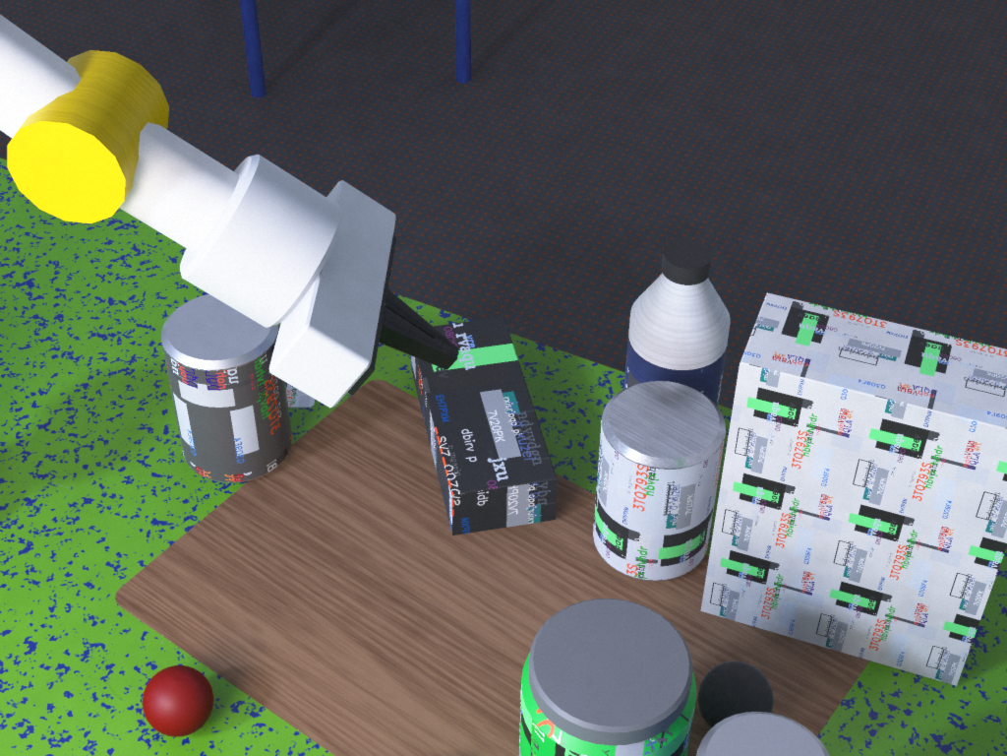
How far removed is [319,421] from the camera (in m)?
1.053

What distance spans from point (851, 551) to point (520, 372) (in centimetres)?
27.7

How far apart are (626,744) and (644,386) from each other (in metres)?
0.255

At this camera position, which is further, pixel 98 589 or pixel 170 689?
pixel 98 589

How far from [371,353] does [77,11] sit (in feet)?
8.204

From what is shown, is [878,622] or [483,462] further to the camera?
[483,462]

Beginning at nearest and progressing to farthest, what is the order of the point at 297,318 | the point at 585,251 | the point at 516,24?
1. the point at 297,318
2. the point at 585,251
3. the point at 516,24

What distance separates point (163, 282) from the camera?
45.80 inches

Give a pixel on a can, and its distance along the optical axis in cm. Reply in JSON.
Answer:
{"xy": [225, 391], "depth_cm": 94.8}

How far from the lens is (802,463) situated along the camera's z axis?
32.38 inches

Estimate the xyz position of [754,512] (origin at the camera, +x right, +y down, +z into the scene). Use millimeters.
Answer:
(143, 76, 860)

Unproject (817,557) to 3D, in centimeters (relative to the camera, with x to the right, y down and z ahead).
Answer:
(18.0, 10.3, 86.6)

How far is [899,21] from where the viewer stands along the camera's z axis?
2997mm

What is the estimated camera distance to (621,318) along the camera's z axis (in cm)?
232.7

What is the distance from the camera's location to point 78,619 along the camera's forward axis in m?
0.925

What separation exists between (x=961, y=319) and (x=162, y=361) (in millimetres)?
1564

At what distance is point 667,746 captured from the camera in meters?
0.746

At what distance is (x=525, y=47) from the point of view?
2.909 metres
